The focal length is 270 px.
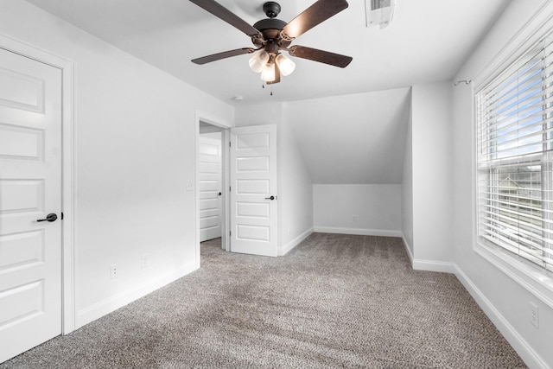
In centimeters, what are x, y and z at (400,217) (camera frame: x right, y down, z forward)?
(254, 67, 545)

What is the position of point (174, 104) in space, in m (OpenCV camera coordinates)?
(-1.22, -0.96, 3.17)

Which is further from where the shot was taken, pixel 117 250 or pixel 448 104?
pixel 448 104

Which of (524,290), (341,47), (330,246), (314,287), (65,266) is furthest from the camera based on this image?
(330,246)

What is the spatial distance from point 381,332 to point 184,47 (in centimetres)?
297

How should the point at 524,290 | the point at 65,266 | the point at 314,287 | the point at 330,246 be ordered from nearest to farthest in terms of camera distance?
the point at 524,290 < the point at 65,266 < the point at 314,287 < the point at 330,246

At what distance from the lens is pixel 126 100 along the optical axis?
8.48ft

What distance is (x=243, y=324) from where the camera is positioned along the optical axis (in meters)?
2.19

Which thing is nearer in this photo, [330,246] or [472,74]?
[472,74]

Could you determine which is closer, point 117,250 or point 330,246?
point 117,250

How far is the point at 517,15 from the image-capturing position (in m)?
1.80

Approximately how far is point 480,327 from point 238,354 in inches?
74.9

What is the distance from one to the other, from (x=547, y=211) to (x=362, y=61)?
6.58 feet

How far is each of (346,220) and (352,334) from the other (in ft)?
13.0

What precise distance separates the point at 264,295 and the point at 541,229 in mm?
2236

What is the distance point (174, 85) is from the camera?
3164mm

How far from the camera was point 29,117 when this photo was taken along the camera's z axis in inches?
74.6

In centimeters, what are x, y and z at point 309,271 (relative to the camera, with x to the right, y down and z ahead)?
(43, 113, 344)

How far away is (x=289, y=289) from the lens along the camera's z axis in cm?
289

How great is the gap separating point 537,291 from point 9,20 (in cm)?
380

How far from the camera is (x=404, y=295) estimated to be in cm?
271

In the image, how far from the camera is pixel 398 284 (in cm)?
300

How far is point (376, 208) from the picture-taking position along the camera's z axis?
5633 mm
